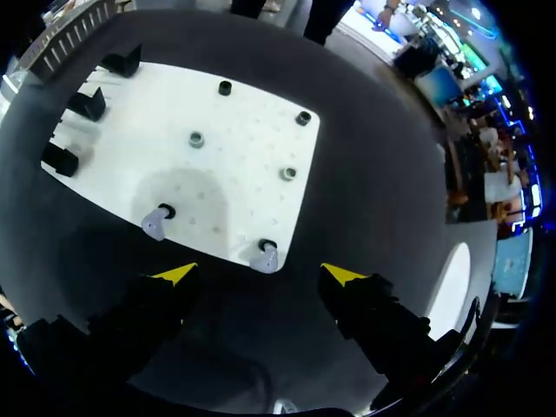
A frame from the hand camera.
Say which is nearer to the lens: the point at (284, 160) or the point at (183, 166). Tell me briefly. The point at (183, 166) is nearer the lens.
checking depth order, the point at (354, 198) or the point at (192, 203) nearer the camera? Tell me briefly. the point at (192, 203)
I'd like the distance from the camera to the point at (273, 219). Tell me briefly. Somewhere near 15 cm.
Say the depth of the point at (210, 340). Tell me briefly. I'd say 12 cm.
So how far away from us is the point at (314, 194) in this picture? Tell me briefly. It's 17 cm away.
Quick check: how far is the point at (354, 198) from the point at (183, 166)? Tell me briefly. Approximately 16 cm.
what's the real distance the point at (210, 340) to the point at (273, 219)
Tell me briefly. It comes to 12 cm.
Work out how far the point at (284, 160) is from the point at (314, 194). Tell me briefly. Somewhere around 4 cm.
